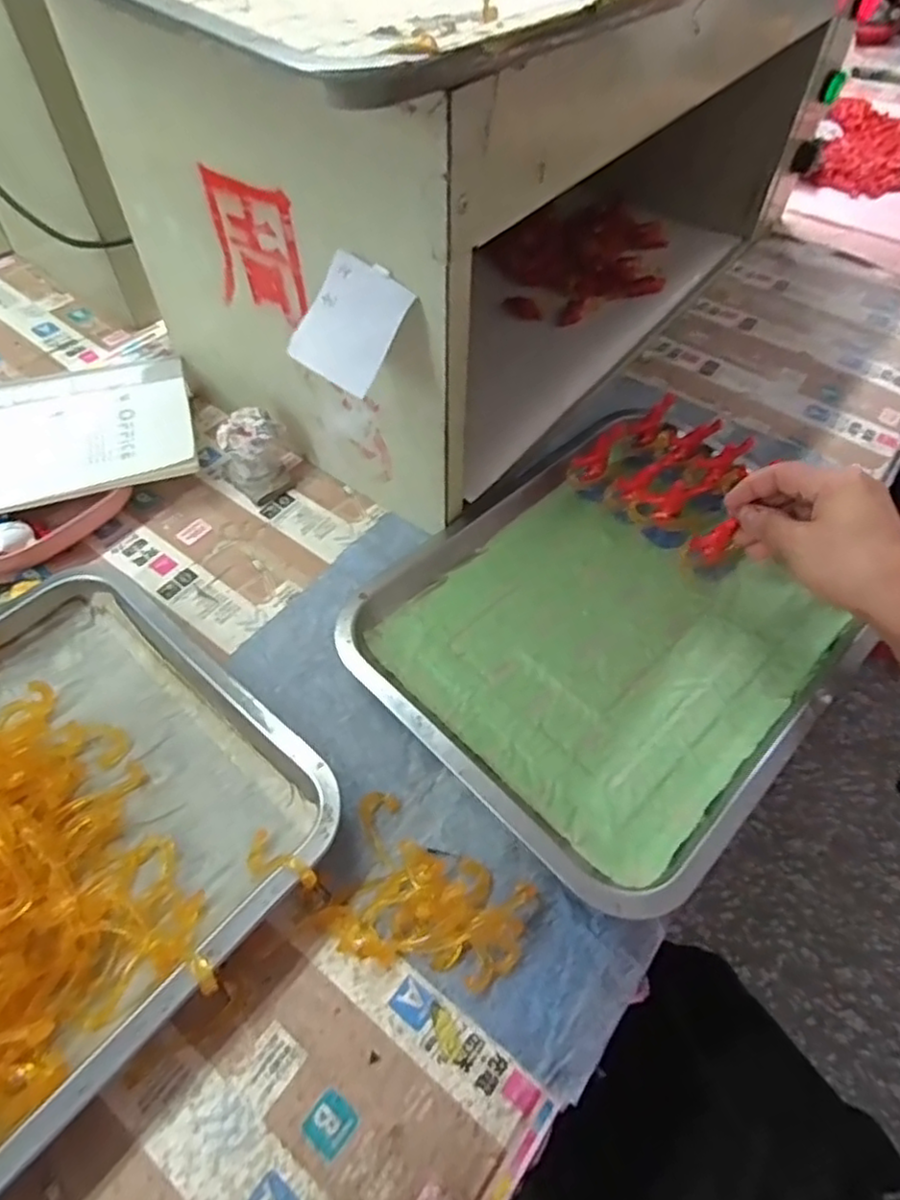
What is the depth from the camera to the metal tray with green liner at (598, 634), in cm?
43.0
